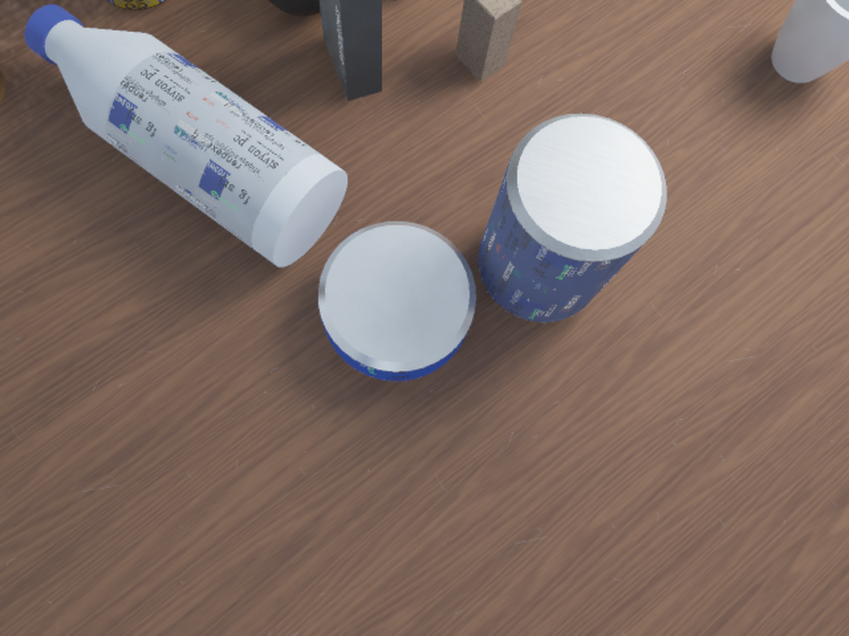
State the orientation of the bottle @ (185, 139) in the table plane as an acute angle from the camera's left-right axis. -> About 36 degrees
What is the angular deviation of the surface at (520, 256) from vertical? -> About 0 degrees
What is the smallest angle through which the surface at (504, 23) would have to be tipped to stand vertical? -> About 0 degrees
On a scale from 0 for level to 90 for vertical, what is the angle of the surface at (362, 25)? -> About 90 degrees
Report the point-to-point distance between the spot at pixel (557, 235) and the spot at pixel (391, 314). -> About 10.5 centimetres
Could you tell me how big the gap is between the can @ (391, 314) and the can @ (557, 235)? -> About 1.0 centimetres
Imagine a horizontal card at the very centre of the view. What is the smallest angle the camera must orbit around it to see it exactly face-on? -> About 16 degrees
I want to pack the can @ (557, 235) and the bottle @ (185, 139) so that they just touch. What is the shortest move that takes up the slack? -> About 8.2 centimetres
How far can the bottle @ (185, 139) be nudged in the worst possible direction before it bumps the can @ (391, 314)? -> About 2.1 centimetres
